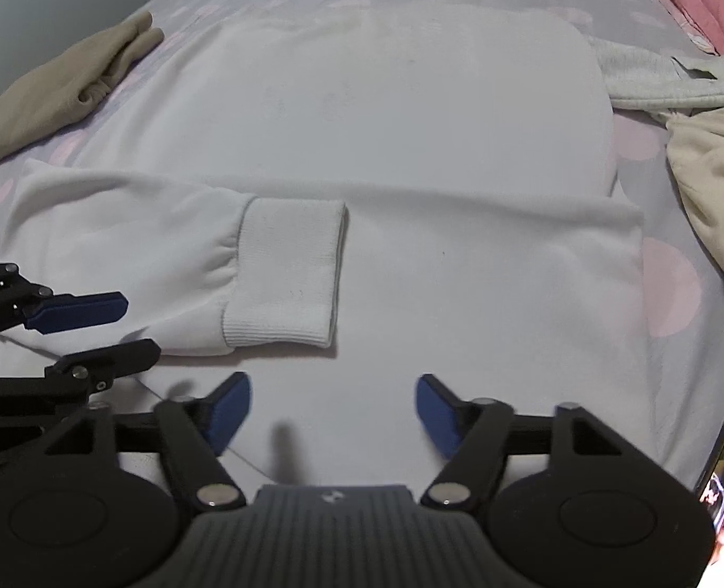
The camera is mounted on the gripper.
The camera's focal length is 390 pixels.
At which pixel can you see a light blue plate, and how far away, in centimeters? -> light blue plate not visible
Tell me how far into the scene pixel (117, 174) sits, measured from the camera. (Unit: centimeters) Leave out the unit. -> 28.6
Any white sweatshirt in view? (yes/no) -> yes
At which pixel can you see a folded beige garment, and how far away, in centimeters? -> (62, 91), 42.8 centimetres
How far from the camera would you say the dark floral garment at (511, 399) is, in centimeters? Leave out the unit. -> no dark floral garment in this image
